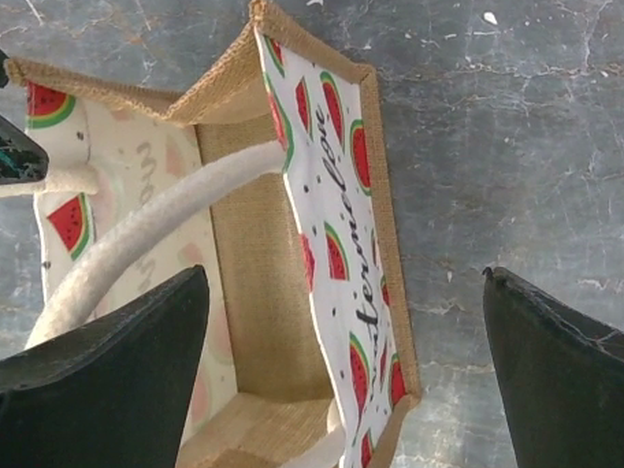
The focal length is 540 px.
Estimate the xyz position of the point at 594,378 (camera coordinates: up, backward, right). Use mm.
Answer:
(-22, -79, 43)

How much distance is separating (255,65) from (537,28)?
19.2 cm

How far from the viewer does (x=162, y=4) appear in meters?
0.374

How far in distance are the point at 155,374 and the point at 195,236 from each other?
0.817ft

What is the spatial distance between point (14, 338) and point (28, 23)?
24.3cm

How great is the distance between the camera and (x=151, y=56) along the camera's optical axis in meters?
0.381

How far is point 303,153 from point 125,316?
0.385 ft

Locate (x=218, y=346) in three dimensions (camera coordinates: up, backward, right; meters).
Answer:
(-0.077, -0.369, -0.063)

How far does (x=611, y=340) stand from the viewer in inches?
3.52

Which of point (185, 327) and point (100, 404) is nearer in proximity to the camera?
point (100, 404)

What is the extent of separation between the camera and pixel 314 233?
7.99 inches

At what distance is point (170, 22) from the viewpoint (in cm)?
37.4

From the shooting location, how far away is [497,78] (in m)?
0.317

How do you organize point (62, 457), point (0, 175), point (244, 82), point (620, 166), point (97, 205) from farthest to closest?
point (620, 166), point (97, 205), point (244, 82), point (0, 175), point (62, 457)

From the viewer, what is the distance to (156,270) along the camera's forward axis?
319mm

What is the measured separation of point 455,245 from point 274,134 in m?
0.137

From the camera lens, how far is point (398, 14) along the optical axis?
330 mm

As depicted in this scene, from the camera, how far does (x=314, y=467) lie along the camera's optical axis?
8.08 inches

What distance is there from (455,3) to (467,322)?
0.657 ft

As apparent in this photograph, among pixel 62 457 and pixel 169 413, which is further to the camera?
pixel 169 413

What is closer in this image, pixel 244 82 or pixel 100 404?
pixel 100 404

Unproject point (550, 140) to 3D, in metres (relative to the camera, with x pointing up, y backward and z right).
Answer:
(0.057, -0.313, 0.145)

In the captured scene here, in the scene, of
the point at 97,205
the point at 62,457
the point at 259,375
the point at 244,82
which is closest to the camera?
the point at 62,457
